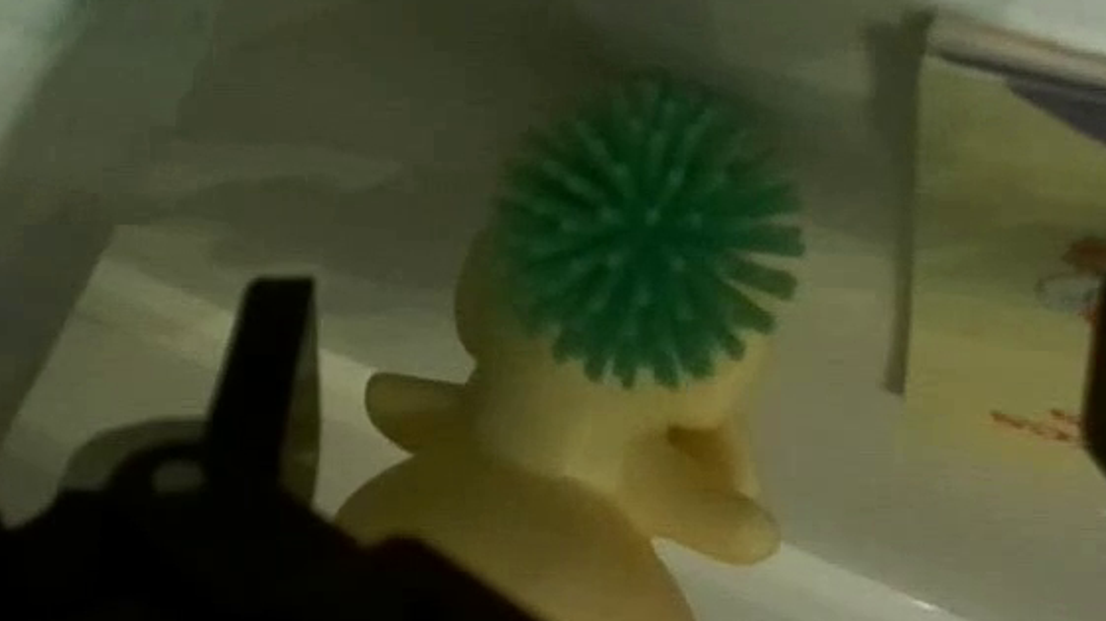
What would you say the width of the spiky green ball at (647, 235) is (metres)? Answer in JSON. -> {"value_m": 0.038}
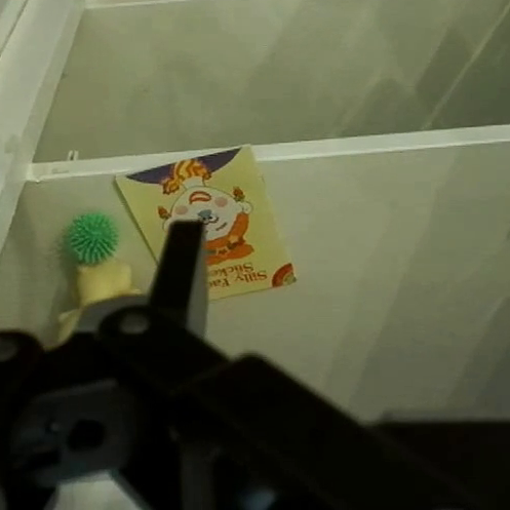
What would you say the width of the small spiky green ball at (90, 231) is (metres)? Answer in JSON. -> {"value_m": 0.042}
